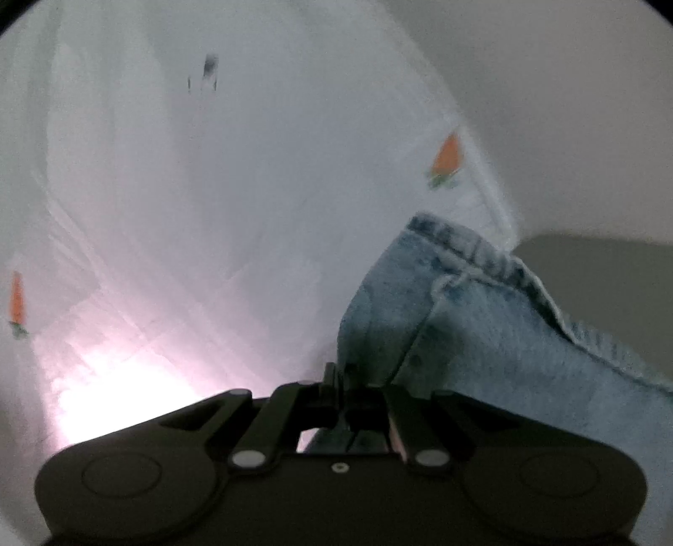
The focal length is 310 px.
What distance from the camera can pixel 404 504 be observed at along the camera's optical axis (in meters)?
0.04

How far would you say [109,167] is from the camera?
208mm

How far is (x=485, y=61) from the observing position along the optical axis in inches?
9.29

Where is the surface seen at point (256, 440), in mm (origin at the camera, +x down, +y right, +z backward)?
(32, -19, -61)

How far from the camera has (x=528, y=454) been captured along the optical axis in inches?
1.98

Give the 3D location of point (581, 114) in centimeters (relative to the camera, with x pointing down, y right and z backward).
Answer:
(-17.7, 23.6, -20.2)

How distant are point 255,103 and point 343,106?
0.09 m

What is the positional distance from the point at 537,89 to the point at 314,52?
239mm

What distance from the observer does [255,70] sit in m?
0.25

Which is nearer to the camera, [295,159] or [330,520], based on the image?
[330,520]

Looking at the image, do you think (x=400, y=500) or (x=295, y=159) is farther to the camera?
(x=295, y=159)

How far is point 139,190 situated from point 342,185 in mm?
195

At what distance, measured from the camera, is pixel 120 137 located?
0.21m

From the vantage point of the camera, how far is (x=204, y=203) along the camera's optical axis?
0.821 feet

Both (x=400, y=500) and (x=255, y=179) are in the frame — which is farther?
(x=255, y=179)

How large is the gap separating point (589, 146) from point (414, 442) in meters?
0.34

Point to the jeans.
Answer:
(484,327)

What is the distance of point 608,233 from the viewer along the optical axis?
0.27 metres
